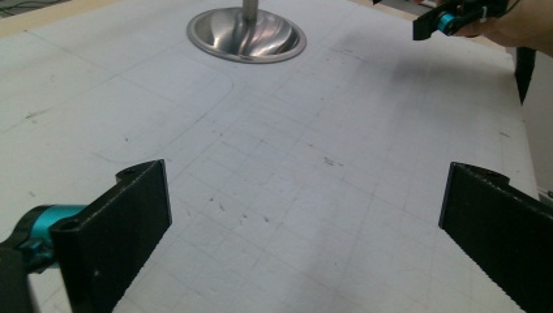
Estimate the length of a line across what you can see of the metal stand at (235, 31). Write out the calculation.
True size ≈ 14.4 cm
Endpoints: (188, 31), (301, 31)
Size in the image = 301 - 188 = 113 px
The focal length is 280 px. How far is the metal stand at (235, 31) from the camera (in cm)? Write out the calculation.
Distance = focal length * true size / size in the image = 280 * 14.4 / 113 = 35.7 cm
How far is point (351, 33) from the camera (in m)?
0.406
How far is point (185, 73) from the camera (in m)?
0.279
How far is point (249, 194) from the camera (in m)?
0.193
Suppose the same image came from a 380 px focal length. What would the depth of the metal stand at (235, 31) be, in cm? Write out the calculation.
Distance = focal length * true size / size in the image = 380 * 14.4 / 113 = 48.4 cm
